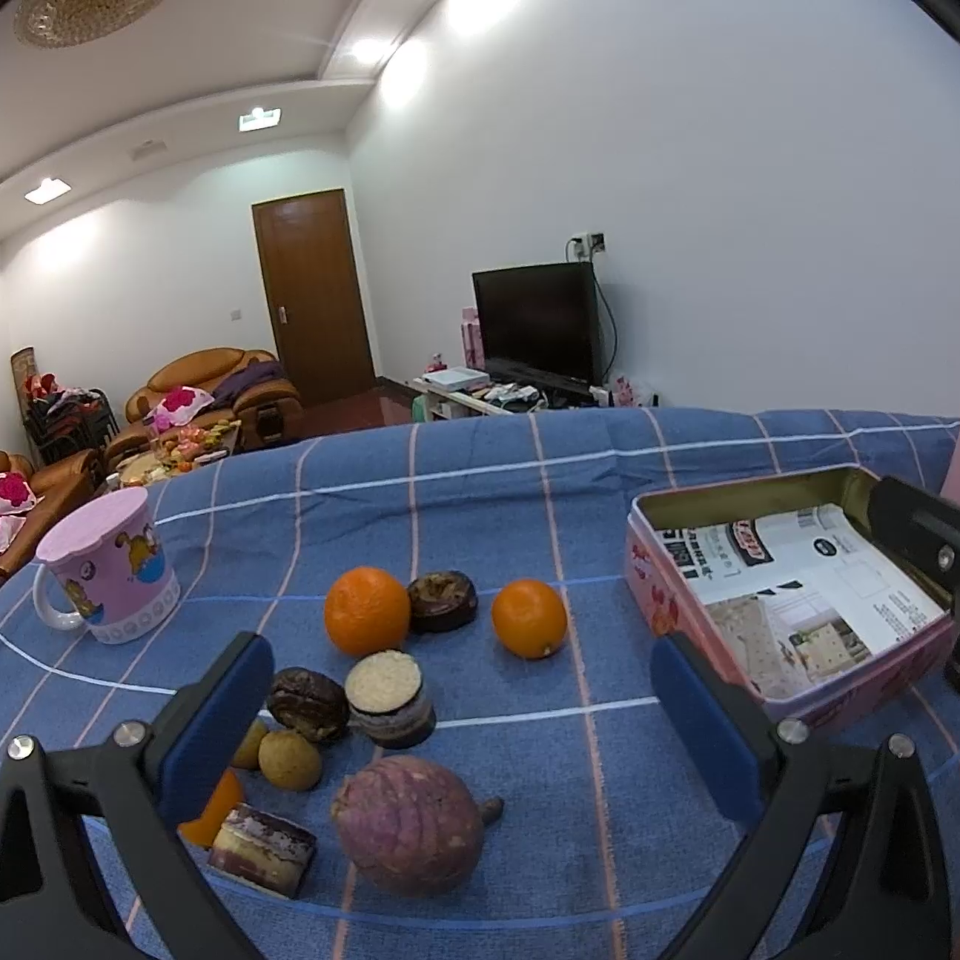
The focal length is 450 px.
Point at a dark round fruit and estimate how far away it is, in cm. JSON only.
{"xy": [444, 601], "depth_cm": 23.6}
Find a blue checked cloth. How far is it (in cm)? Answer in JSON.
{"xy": [548, 482], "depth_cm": 30.0}
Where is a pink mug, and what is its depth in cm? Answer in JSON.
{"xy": [110, 568], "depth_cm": 23.1}
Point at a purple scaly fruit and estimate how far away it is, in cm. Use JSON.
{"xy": [408, 825], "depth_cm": 10.1}
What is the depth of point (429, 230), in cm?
253.5
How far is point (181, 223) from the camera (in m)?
2.938
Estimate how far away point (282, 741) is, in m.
0.157
